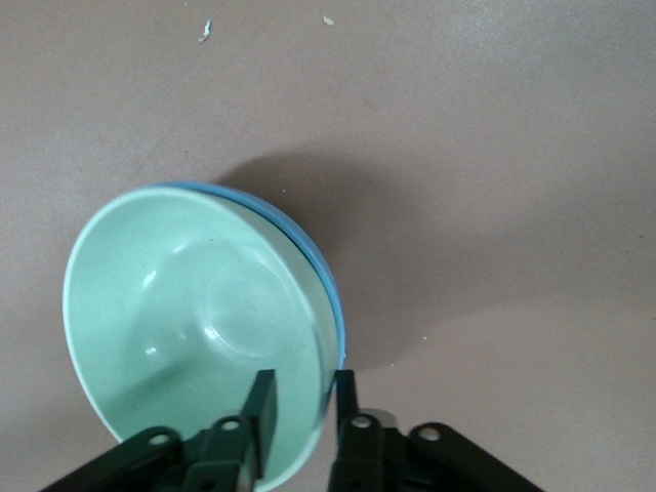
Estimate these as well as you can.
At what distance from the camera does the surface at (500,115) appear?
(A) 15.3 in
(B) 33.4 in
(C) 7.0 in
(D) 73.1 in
C
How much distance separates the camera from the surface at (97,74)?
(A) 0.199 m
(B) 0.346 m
A
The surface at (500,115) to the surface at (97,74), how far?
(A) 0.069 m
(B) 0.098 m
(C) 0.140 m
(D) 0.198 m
D
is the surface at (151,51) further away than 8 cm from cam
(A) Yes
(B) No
A
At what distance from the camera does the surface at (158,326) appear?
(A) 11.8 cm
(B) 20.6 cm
B
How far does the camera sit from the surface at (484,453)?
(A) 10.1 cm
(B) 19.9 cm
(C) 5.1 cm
A
